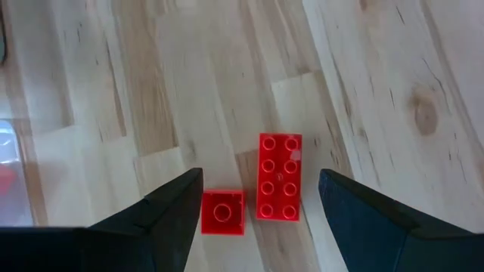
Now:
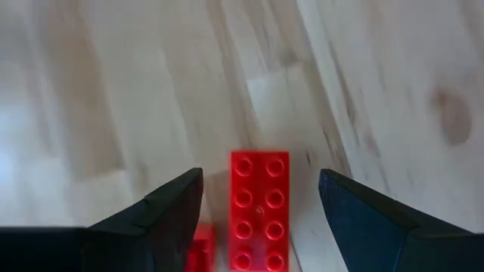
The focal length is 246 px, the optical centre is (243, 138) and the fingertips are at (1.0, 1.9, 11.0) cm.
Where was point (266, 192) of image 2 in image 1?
[284, 162]
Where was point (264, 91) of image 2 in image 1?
[284, 92]
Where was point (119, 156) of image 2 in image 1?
[174, 137]
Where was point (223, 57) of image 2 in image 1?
[254, 63]
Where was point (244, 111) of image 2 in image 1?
[269, 105]
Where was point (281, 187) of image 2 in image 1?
[296, 158]
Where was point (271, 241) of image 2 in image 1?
[287, 196]
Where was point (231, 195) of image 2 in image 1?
[259, 163]
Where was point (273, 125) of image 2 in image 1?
[290, 116]
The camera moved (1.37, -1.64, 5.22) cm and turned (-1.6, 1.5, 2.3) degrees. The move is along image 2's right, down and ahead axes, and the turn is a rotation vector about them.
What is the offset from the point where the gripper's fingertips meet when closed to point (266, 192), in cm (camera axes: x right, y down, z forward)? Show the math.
In image 1: (284, 162)
Lens distortion: small
Corrected for the turn = (284, 162) rotated by (1.6, -1.5, -2.3) degrees = (278, 153)
Parallax in y = 153 - 192 = -39 px
Pixels from centre = 153 - 138 = 15 px
Depth = (focal length * move down - pixels from centre * move ahead) / parallax = (246 * (-1.64) - 15 * 5.22) / (-39) = (-403.44 - 78.3) / (-39) = -481.74 / (-39) = 12.4 cm
Right of the camera = (x - centre x) * depth / focal length = (266 - 243) * 12.4 / 246 = 1.2 cm
Down from the camera = (y - centre y) * depth / focal length = (192 - 138) * 12.4 / 246 = 2.7 cm
From the fingertips = (right, down, depth) - fingertips = (1.2, 2.7, 12.4) - (1.0, 1.9, 11.0) = (0.2, 0.8, 1.4) cm
Would closing now pinch that exact spot? maybe
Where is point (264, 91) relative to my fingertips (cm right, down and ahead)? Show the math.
In image 1: (284, 92)
Lens distortion: small
Corrected for the turn = (284, 92) rotated by (1.6, -1.5, -2.3) degrees = (276, 84)
Parallax in x = 276 - 264 = 12 px
Pixels from centre = 276 - 243 = 33 px
Depth = (focal length * move right - pixels from centre * move ahead) / parallax = (246 * 1.37 - 33 * 5.22) / 12 = (337.02 - 172.26) / 12 = 164.76 / 12 = 13.7 cm
Right of the camera = (x - centre x) * depth / focal length = (264 - 243) * 13.7 / 246 = 1.2 cm
Down from the camera = (y - centre y) * depth / focal length = (91 - 138) * 13.7 / 246 = -2.6 cm
From the fingertips = (right, down, depth) - fingertips = (1.2, -2.6, 13.7) - (1.0, 1.9, 11.0) = (0.2, -4.5, 2.7) cm
Would closing now pinch that exact spot? no
